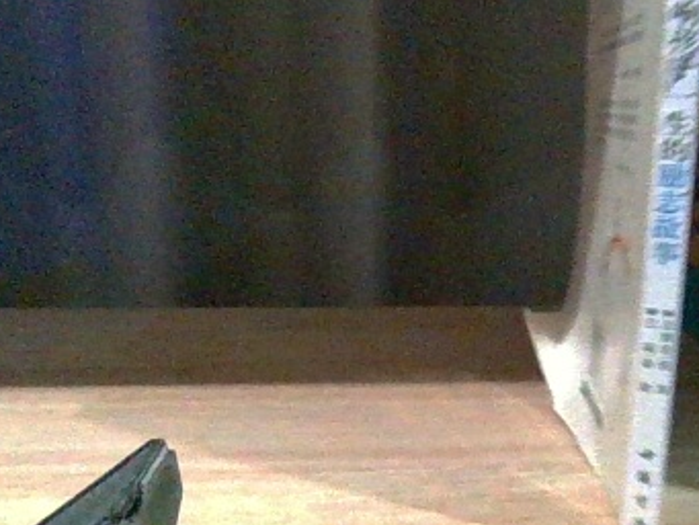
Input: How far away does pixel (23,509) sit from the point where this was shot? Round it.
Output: Approx. 0.25 metres.
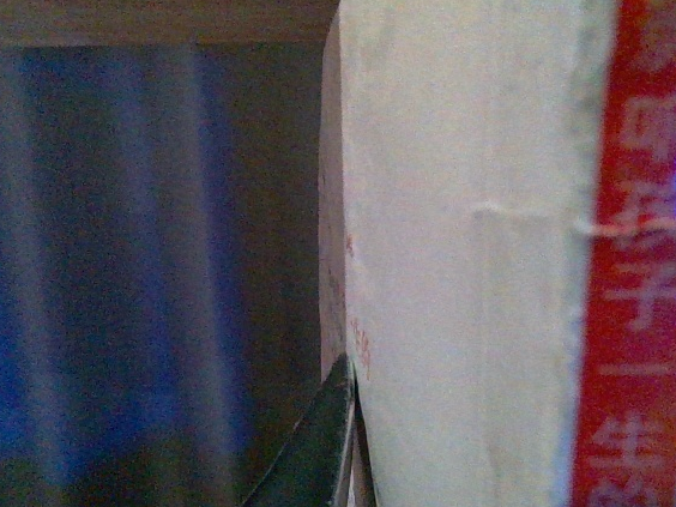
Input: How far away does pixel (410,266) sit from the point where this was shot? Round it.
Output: Approx. 0.07 metres.
